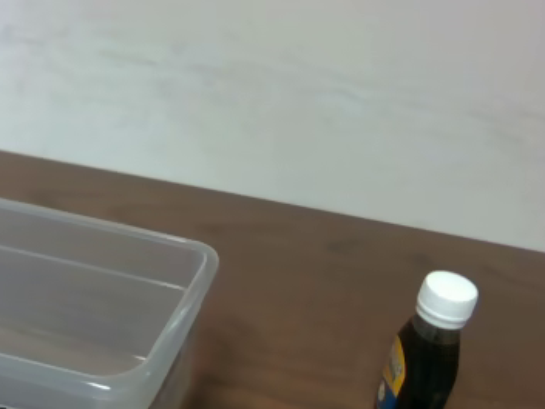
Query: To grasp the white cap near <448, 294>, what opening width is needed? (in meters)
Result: ~0.029 meters
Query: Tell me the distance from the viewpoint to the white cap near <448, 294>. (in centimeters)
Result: ~27.0 centimeters
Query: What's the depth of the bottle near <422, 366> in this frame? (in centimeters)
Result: ~28.7 centimeters
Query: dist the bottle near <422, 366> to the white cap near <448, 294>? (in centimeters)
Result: ~4.7 centimeters
